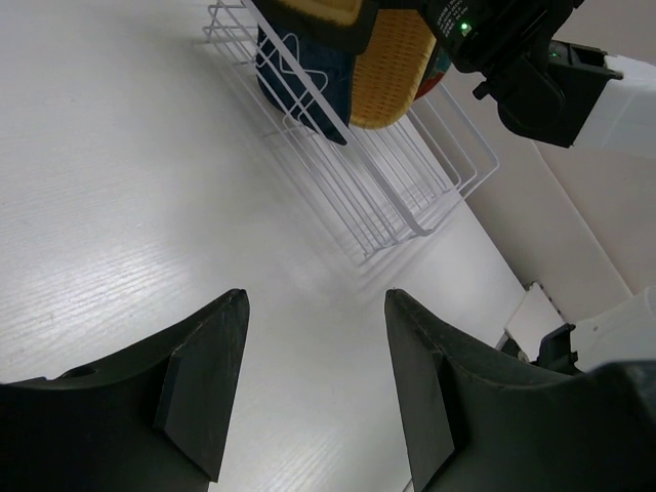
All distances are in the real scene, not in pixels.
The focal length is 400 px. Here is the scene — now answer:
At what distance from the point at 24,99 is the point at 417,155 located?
583mm

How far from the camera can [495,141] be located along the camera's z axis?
75.0 cm

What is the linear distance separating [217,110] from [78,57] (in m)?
0.151

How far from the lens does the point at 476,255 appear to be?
710 mm

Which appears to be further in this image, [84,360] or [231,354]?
[84,360]

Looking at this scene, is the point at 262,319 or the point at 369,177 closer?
the point at 262,319

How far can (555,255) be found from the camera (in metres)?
0.756

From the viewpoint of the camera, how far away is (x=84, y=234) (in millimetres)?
342

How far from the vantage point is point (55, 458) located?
5.2cm

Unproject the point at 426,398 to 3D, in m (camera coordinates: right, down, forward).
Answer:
(0.021, 0.032, 0.088)

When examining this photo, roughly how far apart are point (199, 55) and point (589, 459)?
589 millimetres

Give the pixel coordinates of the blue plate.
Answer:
(282,72)

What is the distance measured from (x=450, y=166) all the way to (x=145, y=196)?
600 millimetres

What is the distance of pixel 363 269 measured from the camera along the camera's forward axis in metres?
0.528

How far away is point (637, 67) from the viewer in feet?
0.954

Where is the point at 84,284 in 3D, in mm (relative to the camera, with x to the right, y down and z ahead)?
(-202, 27, 326)

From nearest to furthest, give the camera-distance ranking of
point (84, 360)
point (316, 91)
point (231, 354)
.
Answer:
point (231, 354), point (84, 360), point (316, 91)

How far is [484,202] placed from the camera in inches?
31.54
